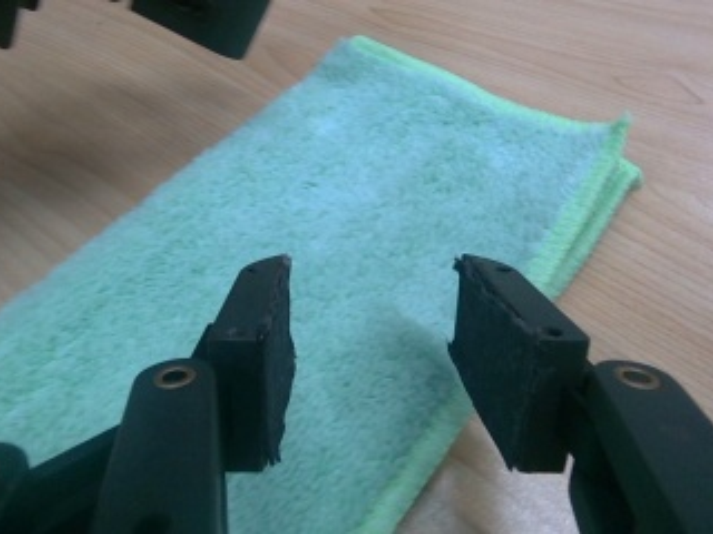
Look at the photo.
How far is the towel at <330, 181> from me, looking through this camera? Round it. 17 centimeters.
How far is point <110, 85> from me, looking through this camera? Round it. 24 centimeters.
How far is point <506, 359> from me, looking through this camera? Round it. 8 centimeters.
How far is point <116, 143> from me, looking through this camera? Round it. 21 centimeters.
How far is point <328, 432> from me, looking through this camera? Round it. 10 centimeters.
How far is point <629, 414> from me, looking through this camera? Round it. 6 centimeters.
